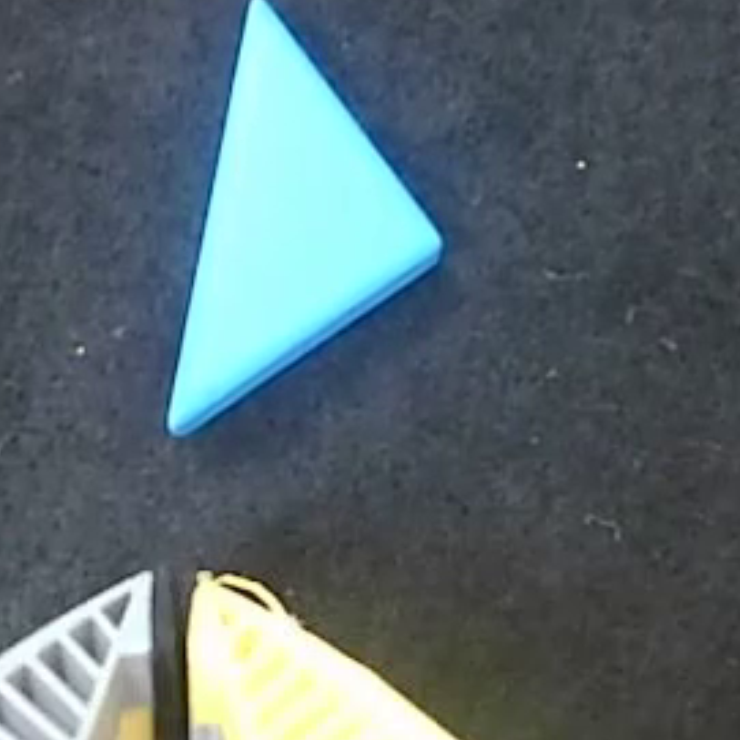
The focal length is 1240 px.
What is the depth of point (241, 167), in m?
0.127
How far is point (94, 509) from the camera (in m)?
0.134
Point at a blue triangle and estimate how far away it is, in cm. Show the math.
Position in the image: (296, 225)
Opposite edges: (207, 213), (437, 259)
Apparent size = sqrt((437 - 207)^2 + (259 - 213)^2) = 235 px
Real size: about 2.4 cm
Depth = focal length * real size / apparent size = 1240 * 2.4 / 235 = 12.7 cm
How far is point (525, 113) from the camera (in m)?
0.134
